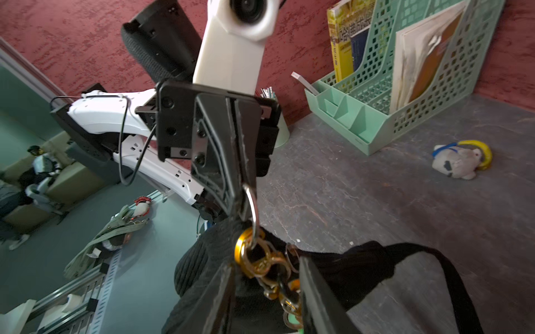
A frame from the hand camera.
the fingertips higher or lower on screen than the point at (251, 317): Higher.
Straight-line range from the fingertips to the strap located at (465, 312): 0.377 m.
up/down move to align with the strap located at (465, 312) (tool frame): Down 0.217 m.
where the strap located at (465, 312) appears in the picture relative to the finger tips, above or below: Below.
